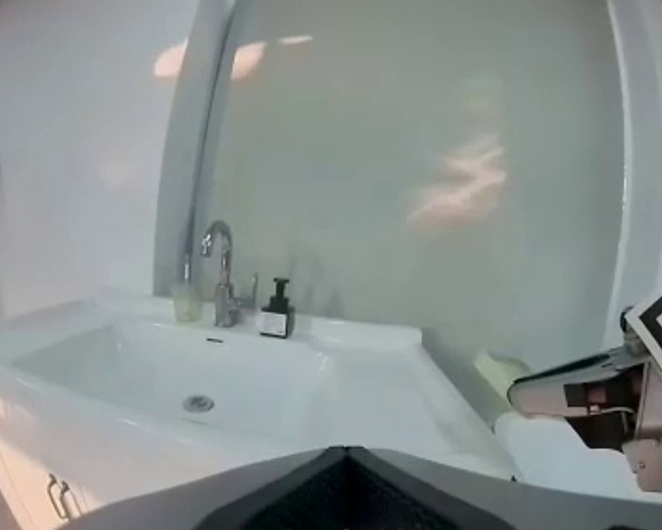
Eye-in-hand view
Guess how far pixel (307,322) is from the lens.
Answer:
72.1 cm
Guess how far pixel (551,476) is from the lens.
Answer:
47.3 cm
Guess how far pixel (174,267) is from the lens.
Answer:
85.3 cm
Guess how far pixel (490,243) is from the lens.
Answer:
82.2 cm
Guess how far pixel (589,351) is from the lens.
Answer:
79.1 cm
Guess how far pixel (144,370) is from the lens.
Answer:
62.0 cm
